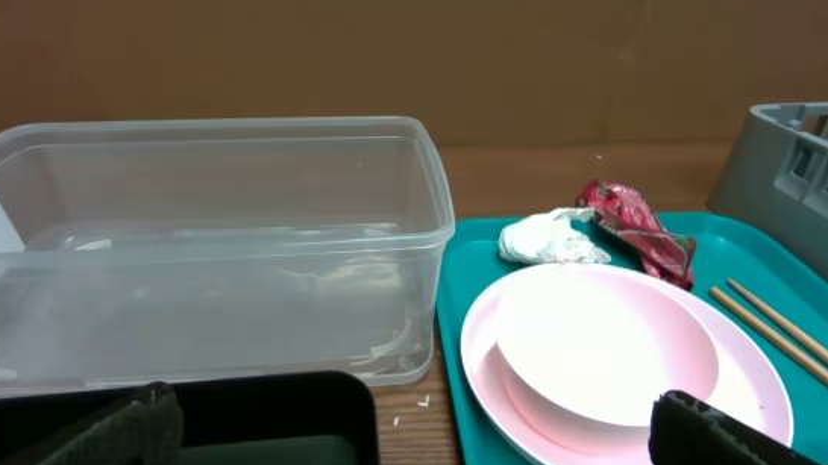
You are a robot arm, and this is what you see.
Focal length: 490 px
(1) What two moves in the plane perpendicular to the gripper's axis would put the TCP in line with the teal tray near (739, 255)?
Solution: It's 28cm to the right and 13cm down.
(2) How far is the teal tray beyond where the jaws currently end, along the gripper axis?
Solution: Close to 31cm.
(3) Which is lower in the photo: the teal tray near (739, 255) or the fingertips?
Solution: In the photo, the fingertips appear lower than the teal tray near (739, 255).
